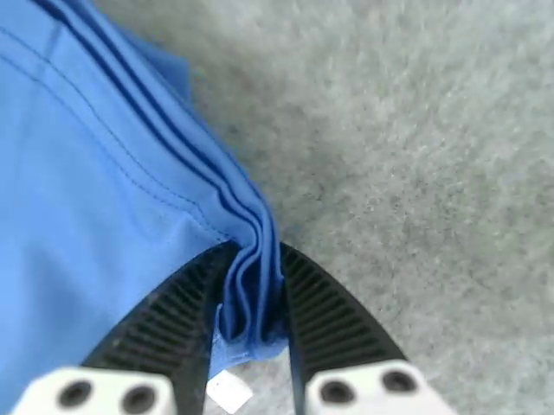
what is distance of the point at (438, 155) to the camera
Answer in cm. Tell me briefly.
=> Along the camera's viewing axis, the point at (438, 155) is 13.0 centimeters out.
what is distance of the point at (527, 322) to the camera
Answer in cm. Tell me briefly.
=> Along the camera's viewing axis, the point at (527, 322) is 14.4 centimeters out.
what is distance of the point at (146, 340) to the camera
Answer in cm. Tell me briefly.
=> Along the camera's viewing axis, the point at (146, 340) is 8.8 centimeters out.
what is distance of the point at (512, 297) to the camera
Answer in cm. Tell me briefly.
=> Along the camera's viewing axis, the point at (512, 297) is 14.2 centimeters out.
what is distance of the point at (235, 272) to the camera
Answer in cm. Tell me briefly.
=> Along the camera's viewing axis, the point at (235, 272) is 12.1 centimeters out.
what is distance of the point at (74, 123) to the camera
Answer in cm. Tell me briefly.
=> Along the camera's viewing axis, the point at (74, 123) is 13.0 centimeters out.
